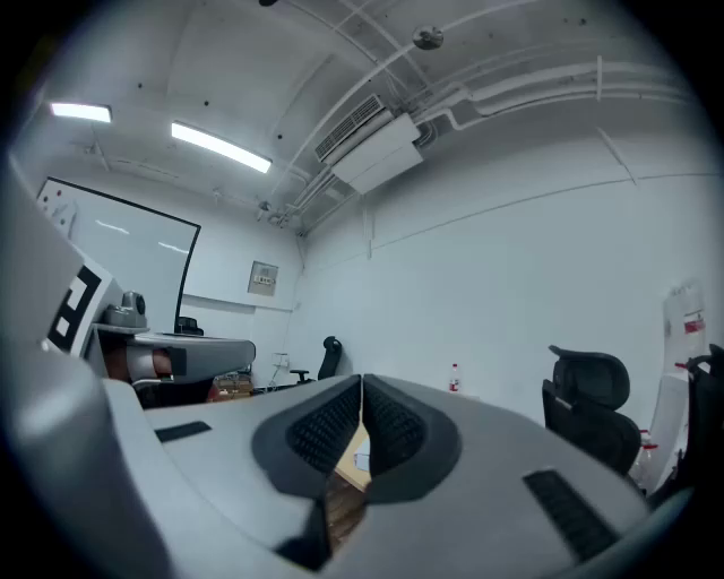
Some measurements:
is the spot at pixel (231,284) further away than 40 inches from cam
Yes
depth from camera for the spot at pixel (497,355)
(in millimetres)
About 927 millimetres
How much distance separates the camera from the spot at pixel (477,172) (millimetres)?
About 1221 millimetres
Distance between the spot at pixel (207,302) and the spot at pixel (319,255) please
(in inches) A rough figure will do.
About 75 inches
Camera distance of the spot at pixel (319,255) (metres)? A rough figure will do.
About 2.71 metres
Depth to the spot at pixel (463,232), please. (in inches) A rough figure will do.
About 49 inches
